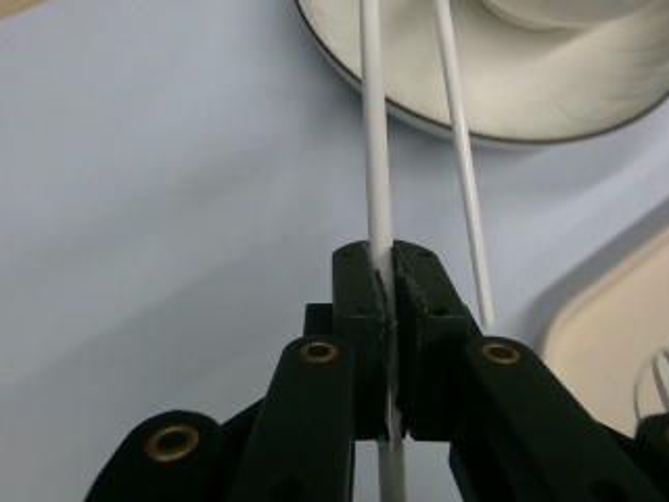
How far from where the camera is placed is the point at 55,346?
17.2 cm

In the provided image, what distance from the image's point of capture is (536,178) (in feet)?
0.66

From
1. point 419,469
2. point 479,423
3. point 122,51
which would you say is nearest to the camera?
point 479,423

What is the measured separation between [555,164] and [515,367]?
0.544 ft

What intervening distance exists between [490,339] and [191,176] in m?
0.15

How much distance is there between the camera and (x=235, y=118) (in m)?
0.20

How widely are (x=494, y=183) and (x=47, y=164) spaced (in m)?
0.19

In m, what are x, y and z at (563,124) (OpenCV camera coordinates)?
(0.097, -0.054, 0.191)

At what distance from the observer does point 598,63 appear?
0.674 ft

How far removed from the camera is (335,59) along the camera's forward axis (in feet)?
0.57

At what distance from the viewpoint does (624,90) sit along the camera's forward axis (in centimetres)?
19.3

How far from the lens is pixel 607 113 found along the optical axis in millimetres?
187

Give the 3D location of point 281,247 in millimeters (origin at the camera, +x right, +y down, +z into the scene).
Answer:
(-22, -1, 187)

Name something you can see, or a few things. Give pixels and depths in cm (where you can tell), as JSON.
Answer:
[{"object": "thin white chopstick", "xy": [375, 134]}, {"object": "saucer", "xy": [567, 95], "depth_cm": 20.0}]

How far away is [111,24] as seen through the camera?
21.6cm

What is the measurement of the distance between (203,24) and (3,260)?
0.449ft

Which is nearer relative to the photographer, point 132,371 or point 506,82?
point 132,371

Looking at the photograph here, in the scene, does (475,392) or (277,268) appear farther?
(277,268)
